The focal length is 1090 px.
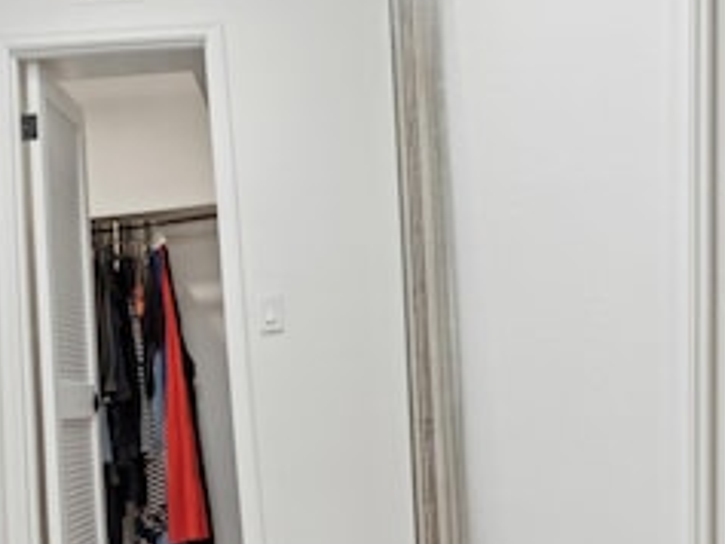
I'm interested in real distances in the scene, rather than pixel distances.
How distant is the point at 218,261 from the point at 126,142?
27cm

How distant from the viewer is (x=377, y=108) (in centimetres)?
225

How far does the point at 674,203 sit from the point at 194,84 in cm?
93

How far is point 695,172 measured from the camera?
2.04 metres

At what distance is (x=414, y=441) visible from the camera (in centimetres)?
227

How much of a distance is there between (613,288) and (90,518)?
1035 mm

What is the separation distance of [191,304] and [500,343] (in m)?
0.66

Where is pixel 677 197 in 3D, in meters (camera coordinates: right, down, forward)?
(0.61, -0.14, 2.04)

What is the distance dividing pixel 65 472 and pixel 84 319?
9.7 inches

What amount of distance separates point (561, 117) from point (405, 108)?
12.9 inches

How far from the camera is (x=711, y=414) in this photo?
7.00ft

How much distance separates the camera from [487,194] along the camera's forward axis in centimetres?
231

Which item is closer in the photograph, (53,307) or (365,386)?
(53,307)

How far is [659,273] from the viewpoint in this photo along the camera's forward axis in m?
2.07

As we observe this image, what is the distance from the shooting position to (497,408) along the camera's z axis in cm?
232

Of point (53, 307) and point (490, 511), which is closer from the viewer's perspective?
point (53, 307)

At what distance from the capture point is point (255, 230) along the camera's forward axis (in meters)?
2.11

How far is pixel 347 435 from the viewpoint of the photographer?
2203 mm

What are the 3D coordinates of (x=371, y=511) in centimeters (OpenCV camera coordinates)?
(3, 48, 223)

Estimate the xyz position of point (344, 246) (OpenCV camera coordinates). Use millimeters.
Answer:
(-30, -54, 2209)
